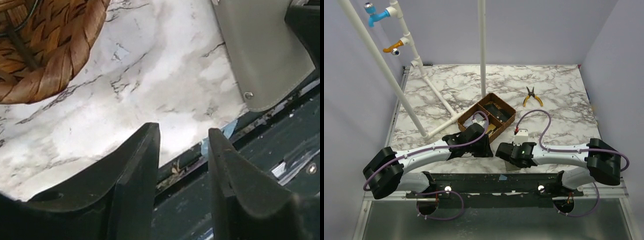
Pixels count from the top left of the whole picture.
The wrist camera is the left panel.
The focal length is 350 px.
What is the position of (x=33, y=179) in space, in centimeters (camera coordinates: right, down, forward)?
(-6.8, 3.2, 19.7)

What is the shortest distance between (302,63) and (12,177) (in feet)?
0.659

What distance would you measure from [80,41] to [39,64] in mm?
21

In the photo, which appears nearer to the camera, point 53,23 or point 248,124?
point 53,23

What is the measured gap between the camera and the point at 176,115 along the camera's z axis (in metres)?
0.225

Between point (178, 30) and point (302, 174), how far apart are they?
209 millimetres

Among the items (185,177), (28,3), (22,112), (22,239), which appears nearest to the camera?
(22,239)

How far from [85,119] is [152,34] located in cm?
6.0

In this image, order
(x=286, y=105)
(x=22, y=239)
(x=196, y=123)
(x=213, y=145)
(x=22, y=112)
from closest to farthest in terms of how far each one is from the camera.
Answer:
(x=22, y=239), (x=213, y=145), (x=22, y=112), (x=196, y=123), (x=286, y=105)

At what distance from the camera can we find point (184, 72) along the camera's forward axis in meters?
0.214

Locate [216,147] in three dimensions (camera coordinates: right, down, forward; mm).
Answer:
(19, 9, 115)

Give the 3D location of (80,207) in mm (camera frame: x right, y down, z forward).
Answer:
(-15, 16, 67)

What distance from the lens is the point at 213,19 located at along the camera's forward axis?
20.7cm

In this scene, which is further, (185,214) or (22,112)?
(185,214)

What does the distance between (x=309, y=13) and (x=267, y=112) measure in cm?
10.6

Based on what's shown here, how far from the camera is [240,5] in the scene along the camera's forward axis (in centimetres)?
19.6

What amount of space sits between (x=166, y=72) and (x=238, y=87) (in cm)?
6.3

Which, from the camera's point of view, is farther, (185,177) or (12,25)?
(185,177)

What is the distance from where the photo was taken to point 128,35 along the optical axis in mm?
186

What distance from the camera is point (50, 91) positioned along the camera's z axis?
0.309 feet

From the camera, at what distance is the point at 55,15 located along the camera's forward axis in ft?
0.391

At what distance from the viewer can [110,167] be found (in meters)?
0.099

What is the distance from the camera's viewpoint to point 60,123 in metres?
0.190
